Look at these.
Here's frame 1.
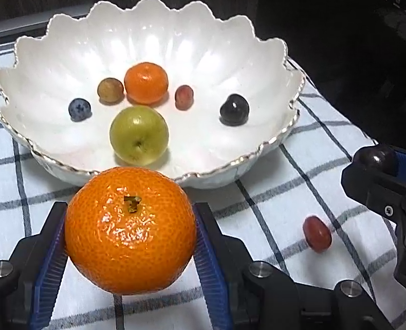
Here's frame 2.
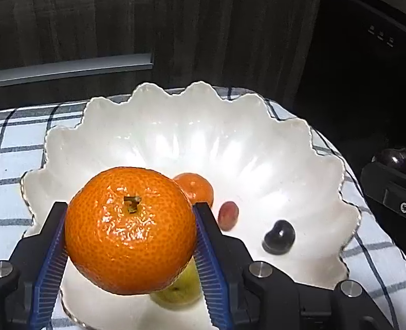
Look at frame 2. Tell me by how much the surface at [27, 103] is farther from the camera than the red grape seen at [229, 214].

around 315 millimetres

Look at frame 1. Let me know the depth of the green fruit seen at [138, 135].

around 236 millimetres

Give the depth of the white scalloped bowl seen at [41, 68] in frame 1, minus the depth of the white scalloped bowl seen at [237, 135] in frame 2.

-65 millimetres

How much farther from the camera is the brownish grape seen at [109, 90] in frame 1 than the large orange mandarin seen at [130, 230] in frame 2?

207 millimetres

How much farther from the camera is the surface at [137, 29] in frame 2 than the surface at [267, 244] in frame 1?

358 millimetres

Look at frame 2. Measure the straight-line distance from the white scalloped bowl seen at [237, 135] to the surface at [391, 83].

around 409 millimetres

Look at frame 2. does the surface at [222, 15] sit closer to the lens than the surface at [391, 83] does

no

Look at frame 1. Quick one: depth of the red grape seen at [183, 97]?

around 310 millimetres

